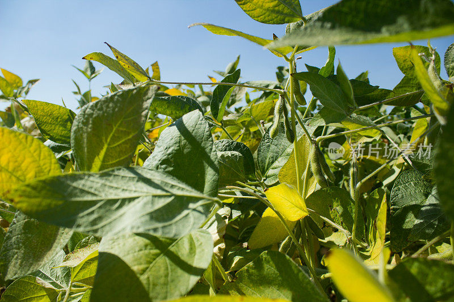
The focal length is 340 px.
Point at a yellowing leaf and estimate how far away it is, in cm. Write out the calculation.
Position in the image: (268, 230)
Endpoints: (249, 246), (288, 220)
Apparent size = √((288 - 249)² + (246 - 220)²) = 47 px
Real size ≈ 4.4 cm
Depth = focal length × real size / apparent size = 340 × 4.4 / 47 = 31.8 cm
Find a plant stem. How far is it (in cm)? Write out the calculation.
Position in the image: (219, 83)
Endpoints: (150, 81), (282, 90)
Apparent size = √((282 - 150)² + (90 - 81)²) = 132 px
Real size ≈ 11.7 cm
Depth = focal length × real size / apparent size = 340 × 11.7 / 132 = 30.1 cm
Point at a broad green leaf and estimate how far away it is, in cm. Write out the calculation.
Position in the image: (115, 201)
Endpoints: (8, 196), (209, 207)
Apparent size = √((209 - 8)² + (207 - 196)²) = 201 px
Real size ≈ 12.1 cm
Depth = focal length × real size / apparent size = 340 × 12.1 / 201 = 20.5 cm
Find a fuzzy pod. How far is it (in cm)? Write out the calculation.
Position in the image: (317, 167)
Endpoints: (312, 144), (323, 187)
Apparent size = √((323 - 312)² + (187 - 144)²) = 44 px
Real size ≈ 4.2 cm
Depth = focal length × real size / apparent size = 340 × 4.2 / 44 = 32.5 cm
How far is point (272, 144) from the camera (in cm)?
38.8
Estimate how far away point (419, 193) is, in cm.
31.3
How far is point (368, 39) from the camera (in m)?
0.151
